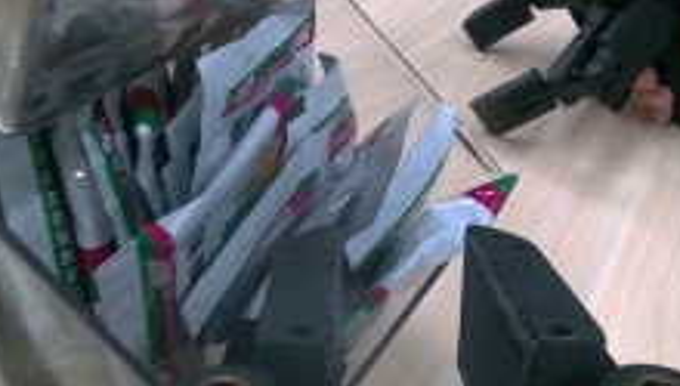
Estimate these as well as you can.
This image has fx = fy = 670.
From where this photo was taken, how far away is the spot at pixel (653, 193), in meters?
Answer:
0.350 m
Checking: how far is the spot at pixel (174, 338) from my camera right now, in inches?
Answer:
5.3 in
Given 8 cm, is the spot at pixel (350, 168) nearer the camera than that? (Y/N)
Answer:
N
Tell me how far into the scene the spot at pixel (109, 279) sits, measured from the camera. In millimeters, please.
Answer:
117 mm
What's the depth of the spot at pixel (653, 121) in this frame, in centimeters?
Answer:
40.6 cm
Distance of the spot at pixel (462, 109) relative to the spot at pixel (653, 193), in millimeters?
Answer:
112 mm
